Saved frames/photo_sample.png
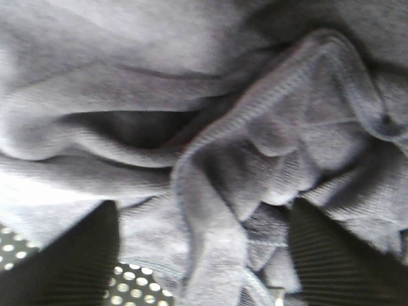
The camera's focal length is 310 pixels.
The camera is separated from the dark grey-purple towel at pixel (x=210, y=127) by 11.2 centimetres.
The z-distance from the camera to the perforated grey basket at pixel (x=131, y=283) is 22.3 centimetres.
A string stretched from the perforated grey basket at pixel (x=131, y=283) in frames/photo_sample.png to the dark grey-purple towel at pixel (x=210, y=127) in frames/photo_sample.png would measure 16.2 centimetres.
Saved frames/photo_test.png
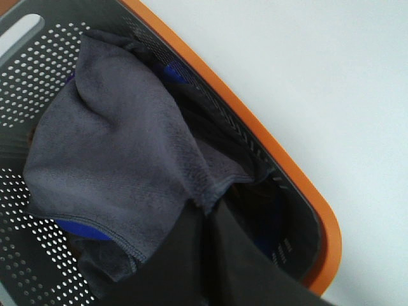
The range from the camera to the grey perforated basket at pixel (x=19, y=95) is 39.4 centimetres.
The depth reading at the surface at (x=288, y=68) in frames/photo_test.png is 42.0 centimetres.
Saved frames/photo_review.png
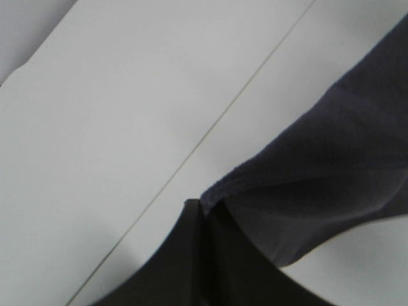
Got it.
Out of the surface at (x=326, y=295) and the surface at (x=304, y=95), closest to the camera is the surface at (x=326, y=295).
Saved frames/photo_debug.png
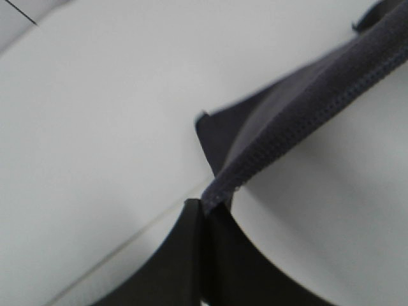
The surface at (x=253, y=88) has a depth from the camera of 42.3 centimetres.
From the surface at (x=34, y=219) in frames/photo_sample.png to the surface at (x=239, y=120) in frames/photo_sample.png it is 13.3 centimetres.
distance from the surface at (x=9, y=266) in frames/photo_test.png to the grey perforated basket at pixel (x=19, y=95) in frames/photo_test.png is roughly 20.2 centimetres
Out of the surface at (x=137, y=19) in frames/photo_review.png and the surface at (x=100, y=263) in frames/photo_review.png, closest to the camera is the surface at (x=100, y=263) in frames/photo_review.png.
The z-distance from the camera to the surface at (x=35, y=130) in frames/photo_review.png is 72.1 centimetres.
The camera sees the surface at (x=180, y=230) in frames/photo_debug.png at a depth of 9.2 centimetres.
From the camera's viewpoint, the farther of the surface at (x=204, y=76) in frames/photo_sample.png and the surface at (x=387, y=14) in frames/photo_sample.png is the surface at (x=204, y=76) in frames/photo_sample.png.
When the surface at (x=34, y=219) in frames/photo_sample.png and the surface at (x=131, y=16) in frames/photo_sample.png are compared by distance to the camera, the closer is the surface at (x=131, y=16) in frames/photo_sample.png.
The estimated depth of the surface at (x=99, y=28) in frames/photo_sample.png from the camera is 12.5 centimetres.
